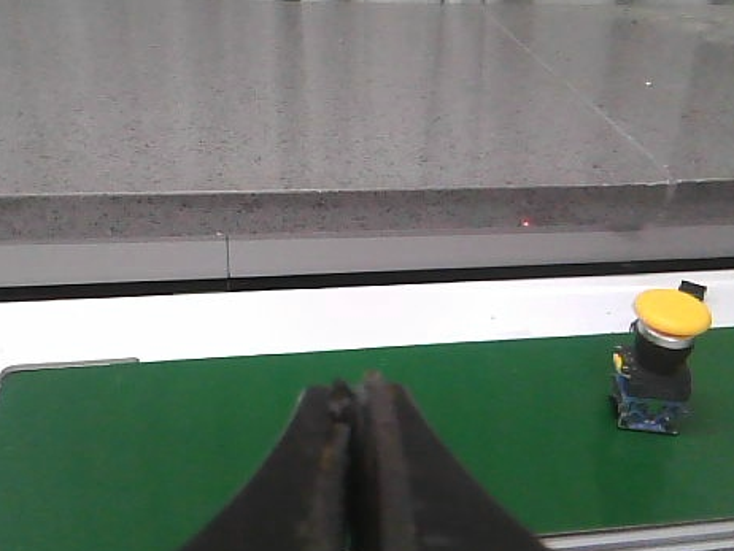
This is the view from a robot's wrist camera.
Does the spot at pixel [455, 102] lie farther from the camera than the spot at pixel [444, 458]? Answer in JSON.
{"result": true}
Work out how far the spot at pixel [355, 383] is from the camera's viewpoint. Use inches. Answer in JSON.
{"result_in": 18.1}
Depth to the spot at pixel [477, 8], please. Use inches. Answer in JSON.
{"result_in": 45.3}
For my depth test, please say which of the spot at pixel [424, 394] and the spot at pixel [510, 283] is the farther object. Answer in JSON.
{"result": "spot at pixel [510, 283]"}
